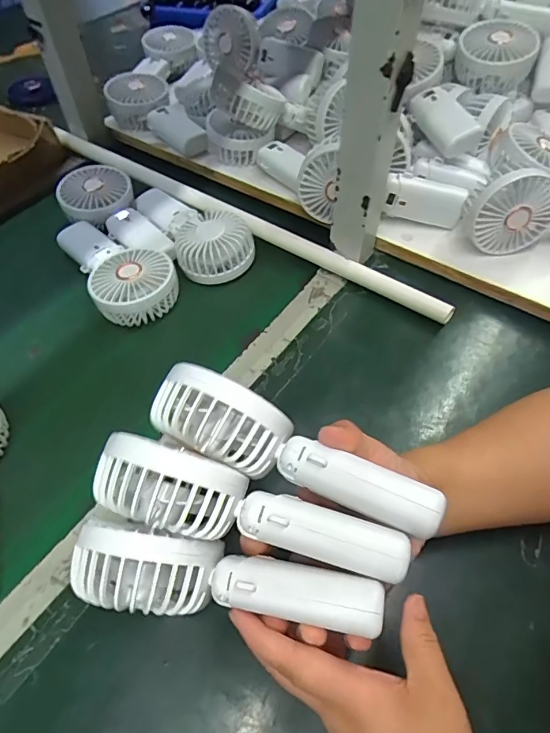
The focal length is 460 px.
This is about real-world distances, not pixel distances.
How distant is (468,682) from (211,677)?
6.70 inches

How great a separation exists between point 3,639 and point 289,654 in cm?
21.2

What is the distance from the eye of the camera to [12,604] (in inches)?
13.11

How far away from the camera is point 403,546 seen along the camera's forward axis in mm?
247

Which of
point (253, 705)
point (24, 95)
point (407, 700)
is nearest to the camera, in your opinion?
point (407, 700)

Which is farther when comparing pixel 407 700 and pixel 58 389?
pixel 58 389

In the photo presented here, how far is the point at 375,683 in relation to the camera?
237 millimetres

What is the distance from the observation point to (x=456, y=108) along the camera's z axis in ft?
1.673

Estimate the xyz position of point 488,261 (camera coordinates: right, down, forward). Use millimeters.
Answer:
(228, -113, 494)

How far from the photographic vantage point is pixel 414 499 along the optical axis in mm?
248

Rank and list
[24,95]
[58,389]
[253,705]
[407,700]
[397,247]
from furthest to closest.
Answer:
[24,95] > [397,247] > [58,389] > [253,705] > [407,700]

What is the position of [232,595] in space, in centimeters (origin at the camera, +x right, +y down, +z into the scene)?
(-2.3, 12.4, 25.0)

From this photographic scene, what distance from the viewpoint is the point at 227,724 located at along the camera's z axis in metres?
0.289

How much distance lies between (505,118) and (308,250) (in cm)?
29.2

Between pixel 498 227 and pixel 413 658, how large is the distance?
0.406 meters

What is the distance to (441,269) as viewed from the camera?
0.500 metres

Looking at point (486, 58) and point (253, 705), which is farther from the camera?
point (486, 58)

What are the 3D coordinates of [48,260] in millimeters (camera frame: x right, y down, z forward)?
(-264, -123, 536)

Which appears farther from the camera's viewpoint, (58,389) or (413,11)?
(58,389)

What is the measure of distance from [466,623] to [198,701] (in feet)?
0.621

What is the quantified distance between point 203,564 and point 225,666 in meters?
0.093

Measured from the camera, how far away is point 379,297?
489 mm

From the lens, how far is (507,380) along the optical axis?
1.406 feet
